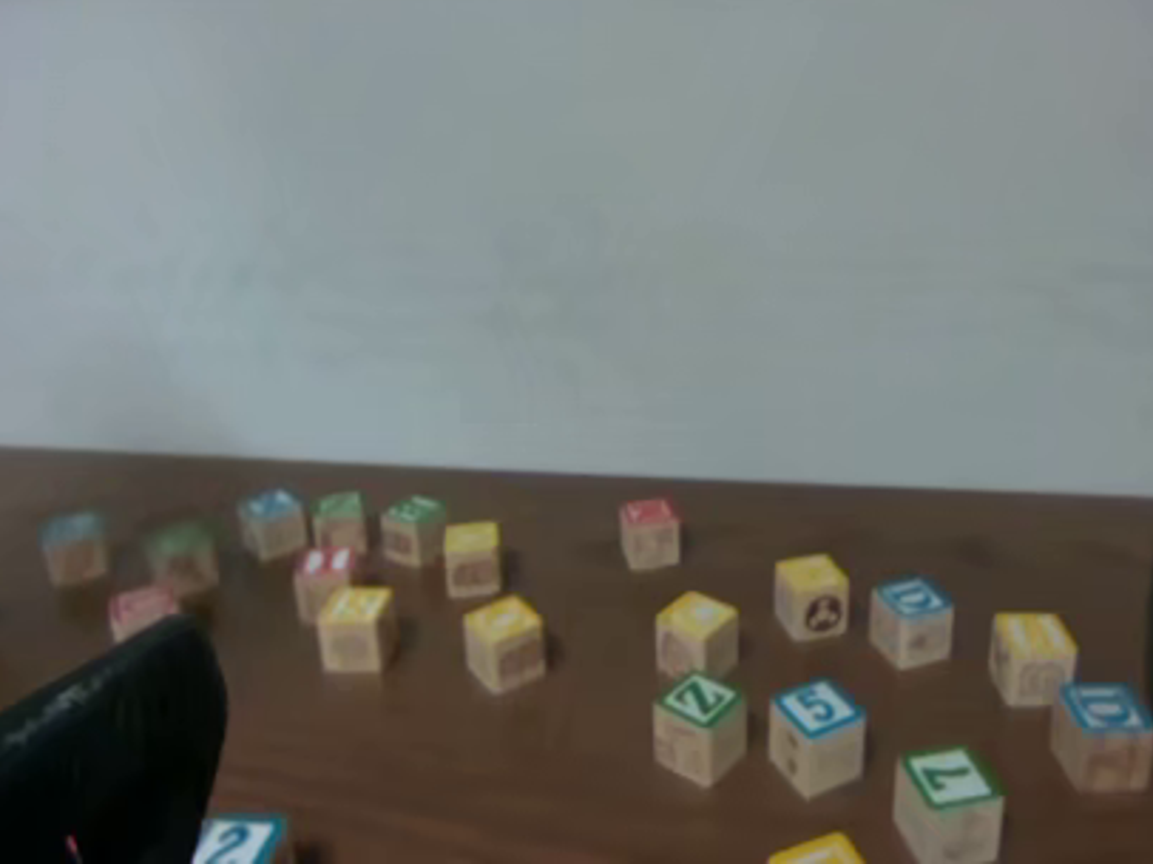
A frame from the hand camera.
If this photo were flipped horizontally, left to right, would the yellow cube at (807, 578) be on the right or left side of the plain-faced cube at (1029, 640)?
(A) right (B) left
A
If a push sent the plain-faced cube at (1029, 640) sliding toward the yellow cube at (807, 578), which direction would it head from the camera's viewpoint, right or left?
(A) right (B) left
B
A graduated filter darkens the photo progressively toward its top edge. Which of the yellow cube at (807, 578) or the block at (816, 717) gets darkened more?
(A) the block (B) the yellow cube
B
